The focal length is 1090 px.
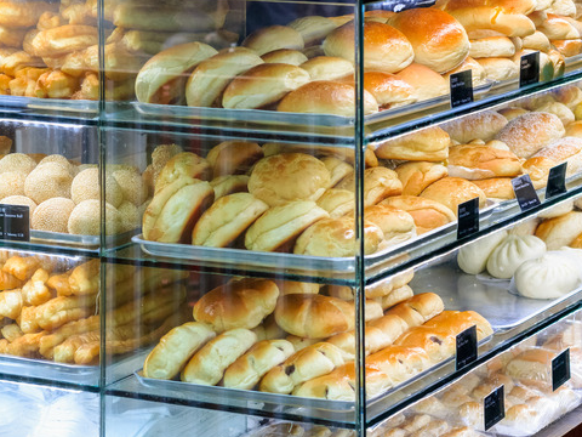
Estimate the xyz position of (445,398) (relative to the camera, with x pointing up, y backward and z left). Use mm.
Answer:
(-390, -2368, -335)

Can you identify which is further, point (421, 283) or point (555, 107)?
point (555, 107)

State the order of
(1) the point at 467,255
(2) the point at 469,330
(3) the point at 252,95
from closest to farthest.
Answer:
(3) the point at 252,95 → (2) the point at 469,330 → (1) the point at 467,255

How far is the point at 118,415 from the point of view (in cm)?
220

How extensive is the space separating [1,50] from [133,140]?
0.37 meters

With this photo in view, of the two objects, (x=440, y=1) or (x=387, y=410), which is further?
(x=440, y=1)

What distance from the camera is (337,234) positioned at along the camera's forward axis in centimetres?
191

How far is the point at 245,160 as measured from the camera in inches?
78.8

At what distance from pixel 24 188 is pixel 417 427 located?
0.95 m

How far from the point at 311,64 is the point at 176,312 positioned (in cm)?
55

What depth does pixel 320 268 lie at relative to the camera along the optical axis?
6.32ft

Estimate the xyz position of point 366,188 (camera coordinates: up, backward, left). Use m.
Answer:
(0.06, -2.20, -0.15)

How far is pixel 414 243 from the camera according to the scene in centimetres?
213

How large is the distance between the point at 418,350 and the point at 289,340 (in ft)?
1.00

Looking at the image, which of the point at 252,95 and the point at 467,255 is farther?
the point at 467,255

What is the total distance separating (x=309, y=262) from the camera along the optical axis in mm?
1936

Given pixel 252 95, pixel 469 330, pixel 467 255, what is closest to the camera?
pixel 252 95

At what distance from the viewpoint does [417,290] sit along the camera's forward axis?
248 cm

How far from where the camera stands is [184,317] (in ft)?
6.90

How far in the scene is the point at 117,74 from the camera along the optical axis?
83.2 inches

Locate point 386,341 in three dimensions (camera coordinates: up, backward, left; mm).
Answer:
(-244, -2171, -189)

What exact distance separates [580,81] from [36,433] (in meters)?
1.81

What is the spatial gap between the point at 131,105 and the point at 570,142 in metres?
1.28
